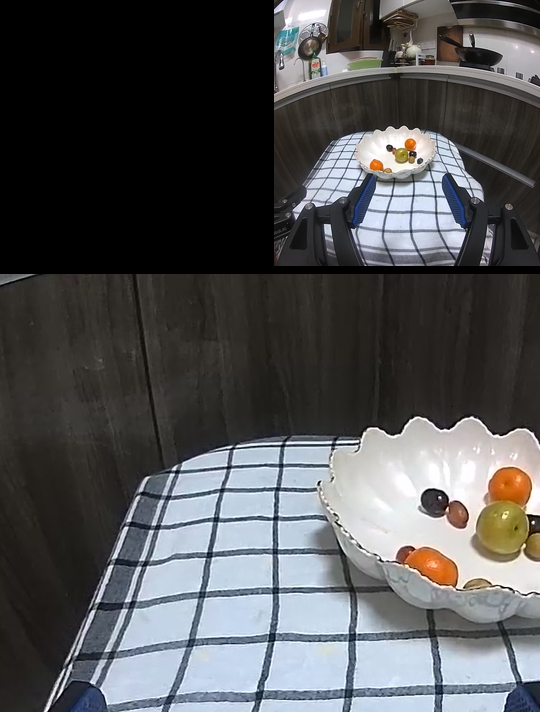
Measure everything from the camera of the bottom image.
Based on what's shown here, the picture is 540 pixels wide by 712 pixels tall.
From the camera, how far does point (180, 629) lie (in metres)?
0.372

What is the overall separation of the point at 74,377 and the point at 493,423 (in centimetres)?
60.9

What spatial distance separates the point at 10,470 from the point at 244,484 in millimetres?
276

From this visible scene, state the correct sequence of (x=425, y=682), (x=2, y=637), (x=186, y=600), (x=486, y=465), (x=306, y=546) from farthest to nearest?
1. (x=2, y=637)
2. (x=486, y=465)
3. (x=306, y=546)
4. (x=186, y=600)
5. (x=425, y=682)

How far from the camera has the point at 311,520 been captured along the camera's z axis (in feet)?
1.610

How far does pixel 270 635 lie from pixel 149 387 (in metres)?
0.375

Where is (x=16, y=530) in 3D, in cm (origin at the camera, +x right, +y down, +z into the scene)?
(-31.1, 3.8, 55.0)

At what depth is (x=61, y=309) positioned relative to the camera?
49.4 cm

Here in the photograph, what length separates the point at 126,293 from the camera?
0.537 m

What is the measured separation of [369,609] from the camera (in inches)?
15.06

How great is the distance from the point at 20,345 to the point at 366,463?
39.3cm

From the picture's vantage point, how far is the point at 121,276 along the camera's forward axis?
1.716ft

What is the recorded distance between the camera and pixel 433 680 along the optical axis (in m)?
0.315

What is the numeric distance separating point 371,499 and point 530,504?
171 millimetres

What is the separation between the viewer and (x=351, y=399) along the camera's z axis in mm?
864

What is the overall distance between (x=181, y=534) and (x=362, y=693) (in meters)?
0.243

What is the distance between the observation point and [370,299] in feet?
2.613

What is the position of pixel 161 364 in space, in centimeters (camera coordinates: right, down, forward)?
(-13.8, -16.4, 60.5)

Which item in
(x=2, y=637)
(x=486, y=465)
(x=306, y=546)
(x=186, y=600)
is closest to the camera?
(x=186, y=600)

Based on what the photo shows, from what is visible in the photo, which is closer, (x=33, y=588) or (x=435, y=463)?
(x=435, y=463)

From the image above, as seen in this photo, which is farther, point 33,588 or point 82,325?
point 33,588

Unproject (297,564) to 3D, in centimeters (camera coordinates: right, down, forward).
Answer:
(2.4, 6.3, 43.4)

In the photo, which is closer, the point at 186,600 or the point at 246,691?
the point at 246,691
